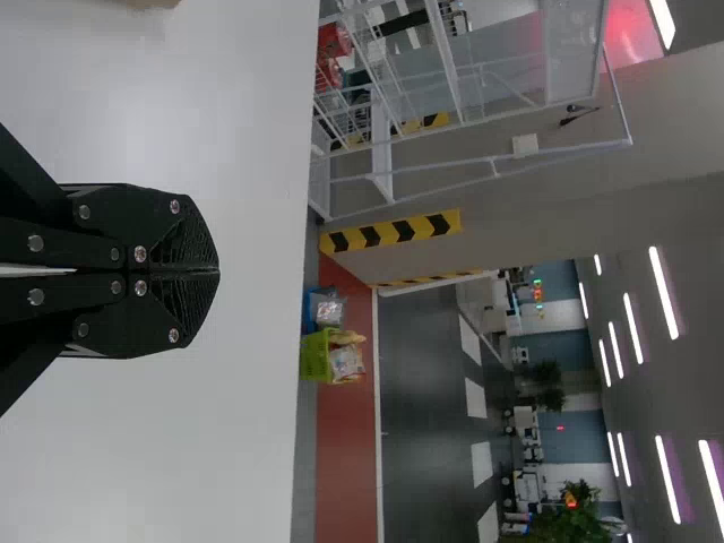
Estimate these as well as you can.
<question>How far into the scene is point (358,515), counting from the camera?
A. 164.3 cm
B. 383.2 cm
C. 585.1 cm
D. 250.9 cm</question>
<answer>D</answer>
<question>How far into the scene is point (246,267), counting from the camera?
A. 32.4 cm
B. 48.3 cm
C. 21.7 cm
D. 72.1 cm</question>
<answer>B</answer>
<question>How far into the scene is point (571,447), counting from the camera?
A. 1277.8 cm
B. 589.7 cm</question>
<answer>A</answer>
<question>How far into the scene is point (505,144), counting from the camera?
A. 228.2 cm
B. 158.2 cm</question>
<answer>A</answer>
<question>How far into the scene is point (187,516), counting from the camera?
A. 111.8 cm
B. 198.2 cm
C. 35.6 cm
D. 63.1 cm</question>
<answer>C</answer>
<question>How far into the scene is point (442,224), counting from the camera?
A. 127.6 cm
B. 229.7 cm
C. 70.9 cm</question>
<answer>B</answer>
